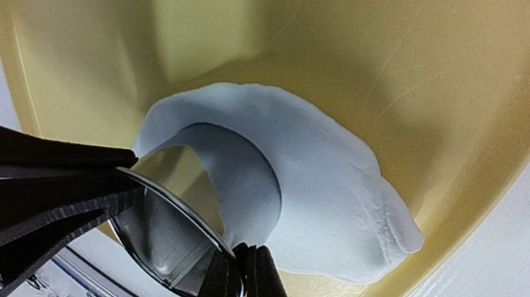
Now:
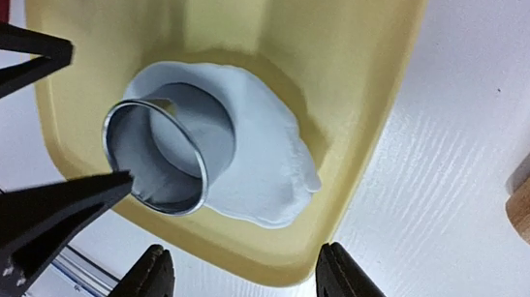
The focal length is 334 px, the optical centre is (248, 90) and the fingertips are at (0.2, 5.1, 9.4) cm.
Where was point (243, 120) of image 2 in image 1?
[289, 162]
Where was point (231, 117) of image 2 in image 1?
[269, 161]
